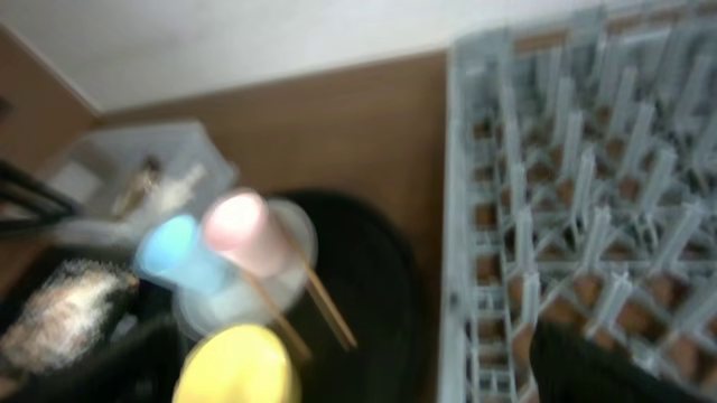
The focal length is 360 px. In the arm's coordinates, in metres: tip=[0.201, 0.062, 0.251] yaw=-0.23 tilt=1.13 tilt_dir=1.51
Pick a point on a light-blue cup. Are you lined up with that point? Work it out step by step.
Light-blue cup: at (177, 263)
Spot straight below the gripper: below the image
Error right in the image: about -0.266 m
Error up in the image: about 0.158 m
Image right, in the arm's axes = (cos(yaw), sin(yaw)) = (cos(-0.23), sin(-0.23)) = (0.974, -0.228)
Image up, in the arm's axes = (-sin(yaw), cos(yaw)) = (0.228, 0.974)
Move = error right * image right + error up * image up = -0.266 * (0.974, -0.228) + 0.158 * (0.228, 0.974) = (-0.223, 0.215) m
Goal = tip + move = (0.201, 0.062) + (-0.223, 0.215) = (-0.022, 0.277) m
Length of the move = sqrt((-0.223)^2 + 0.215^2) = 0.310 m
Lined up (within 0.02 m)? 0.310 >= 0.02, so no
